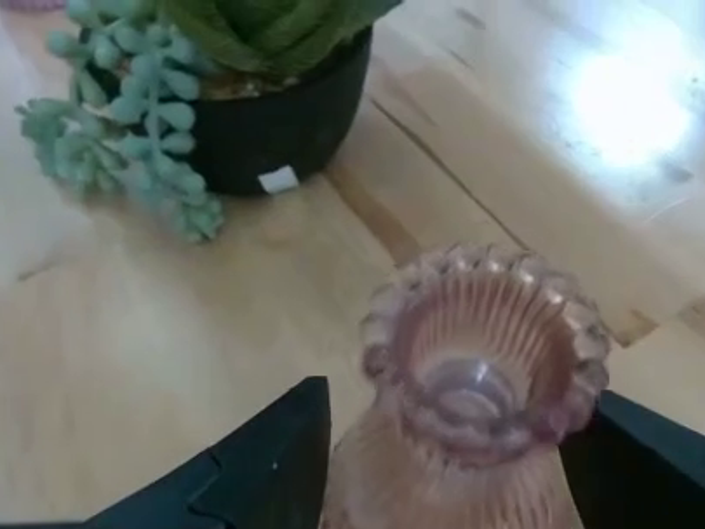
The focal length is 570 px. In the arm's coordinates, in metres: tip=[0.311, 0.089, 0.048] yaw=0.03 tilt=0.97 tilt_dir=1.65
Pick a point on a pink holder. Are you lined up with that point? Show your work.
Pink holder: pixel (460, 437)
Spot straight below the gripper: (455, 405)
Gap right in the picture ≈ 0.000 m
Gap up in the picture ≈ -0.015 m
Picture right, in the arm's axes = (cos(yaw), sin(yaw)) = (cos(0.03), sin(0.03)) = (1.000, 0.030)
Picture up, in the arm's axes = (-sin(yaw), cos(yaw)) = (-0.030, 1.000)
Move = gap right * picture right + gap up * picture up = 0.000 * (1.000, 0.030) + (-0.015) * (-0.030, 1.000) = (0.000, -0.015) m
Goal = tip + move = (0.311, 0.089) + (0.000, -0.015) = (0.311, 0.074) m
Distance to move = sqrt(0.000^2 + (-0.015)^2) = 0.015 m
Lined up (within 0.02 m)? 0.015 < 0.02, so yes
